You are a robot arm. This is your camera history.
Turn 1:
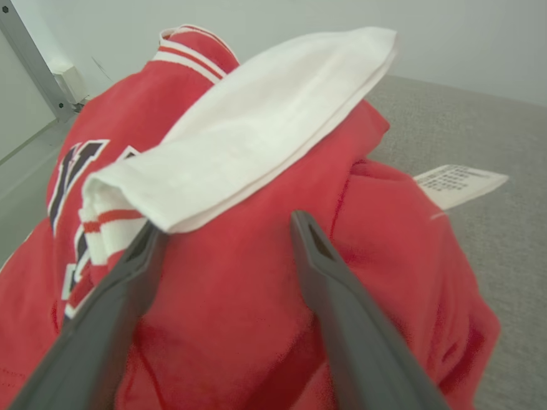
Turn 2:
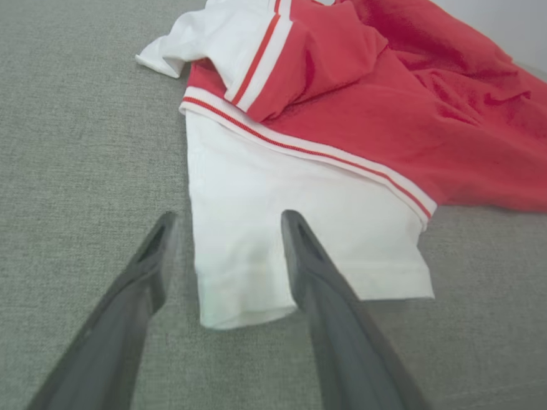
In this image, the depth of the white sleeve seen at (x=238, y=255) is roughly 5.6 in.
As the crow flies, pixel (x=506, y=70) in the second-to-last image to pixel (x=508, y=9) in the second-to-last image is 2.7 in.
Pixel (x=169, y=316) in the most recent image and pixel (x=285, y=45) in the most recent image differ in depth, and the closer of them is pixel (x=169, y=316) in the most recent image.
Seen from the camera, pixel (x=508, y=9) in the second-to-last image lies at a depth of 13.9 in.
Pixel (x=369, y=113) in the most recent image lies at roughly 8.0 in from the camera.
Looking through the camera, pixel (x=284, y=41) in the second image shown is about 7.2 in away.
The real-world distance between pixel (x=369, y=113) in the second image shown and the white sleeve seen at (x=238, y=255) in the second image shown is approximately 5.1 in.
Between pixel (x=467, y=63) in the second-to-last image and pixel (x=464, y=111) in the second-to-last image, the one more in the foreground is pixel (x=464, y=111) in the second-to-last image.
